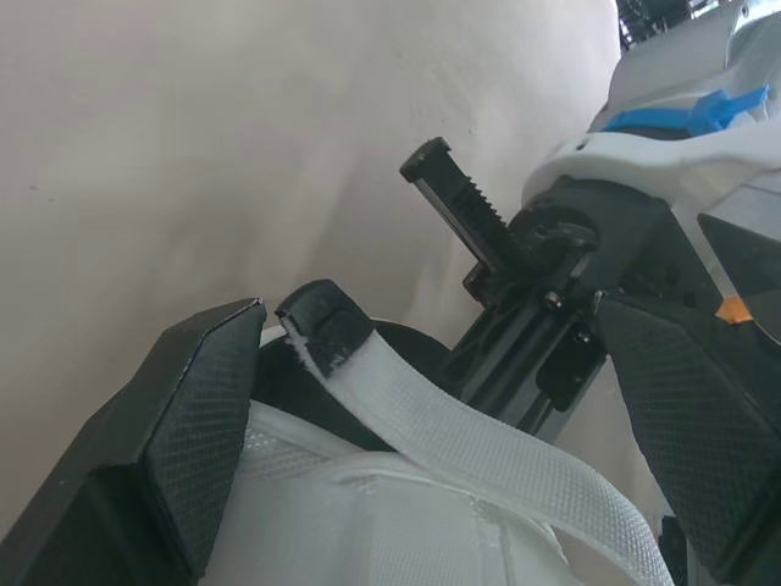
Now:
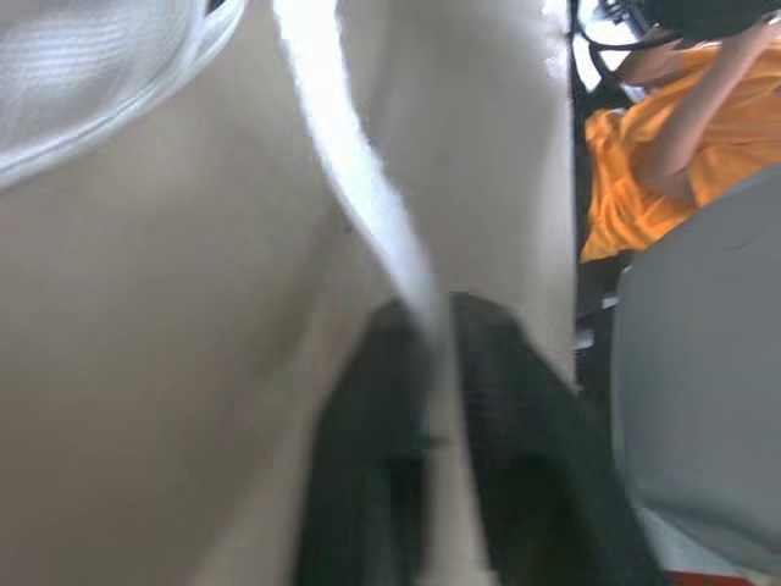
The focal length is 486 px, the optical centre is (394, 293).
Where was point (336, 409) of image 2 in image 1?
on the gripper
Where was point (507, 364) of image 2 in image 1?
on the gripper
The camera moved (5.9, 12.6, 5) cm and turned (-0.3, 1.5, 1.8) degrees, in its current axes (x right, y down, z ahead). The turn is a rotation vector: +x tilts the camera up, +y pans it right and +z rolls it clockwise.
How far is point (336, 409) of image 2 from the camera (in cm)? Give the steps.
Match in image 1: it moves with the camera, so can't triangulate
Depth by eye ≈ 7.0 cm
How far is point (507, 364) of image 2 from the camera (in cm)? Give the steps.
Match in image 1: it moves with the camera, so can't triangulate
Depth by eye ≈ 7.2 cm
